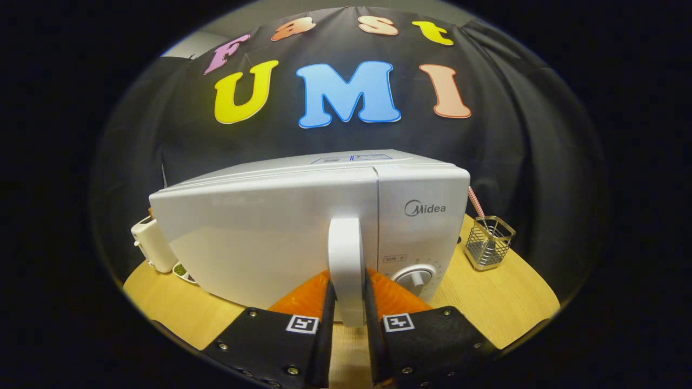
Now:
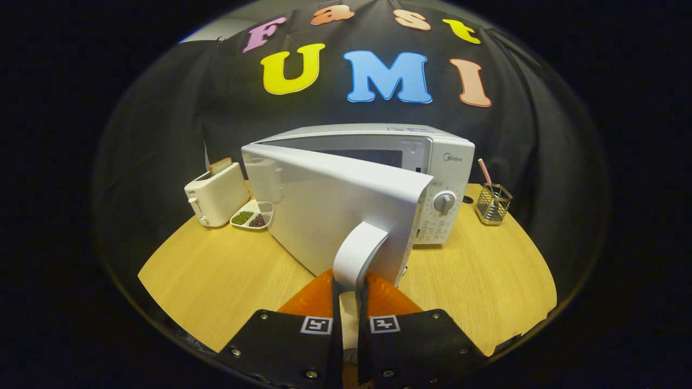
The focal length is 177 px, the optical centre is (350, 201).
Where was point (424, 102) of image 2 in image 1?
[390, 121]
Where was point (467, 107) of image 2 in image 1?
[443, 121]
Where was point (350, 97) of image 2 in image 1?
[302, 122]
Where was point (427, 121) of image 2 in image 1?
[395, 144]
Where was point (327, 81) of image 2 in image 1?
[279, 105]
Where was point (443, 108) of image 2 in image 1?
[414, 126]
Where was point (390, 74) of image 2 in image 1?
[349, 90]
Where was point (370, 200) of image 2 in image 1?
moved
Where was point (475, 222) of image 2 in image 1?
[466, 271]
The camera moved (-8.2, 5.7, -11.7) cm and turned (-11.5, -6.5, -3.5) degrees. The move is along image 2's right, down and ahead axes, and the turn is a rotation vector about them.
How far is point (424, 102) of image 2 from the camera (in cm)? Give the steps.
Match in image 1: (390, 121)
Lens distortion: too large to triangulate
Depth ≈ 53.7 cm
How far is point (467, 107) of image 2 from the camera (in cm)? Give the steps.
Match in image 1: (443, 121)
Lens distortion: too large to triangulate
Depth ≈ 49.8 cm
